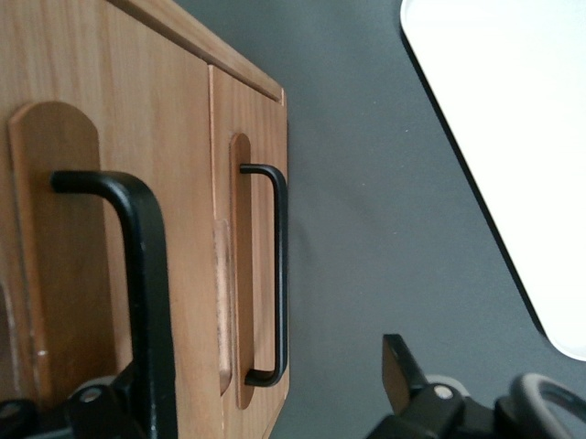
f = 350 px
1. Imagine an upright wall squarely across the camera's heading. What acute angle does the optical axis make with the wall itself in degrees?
roughly 19°
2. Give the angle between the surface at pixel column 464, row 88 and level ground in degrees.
roughly 2°
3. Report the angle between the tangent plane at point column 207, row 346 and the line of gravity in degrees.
roughly 4°
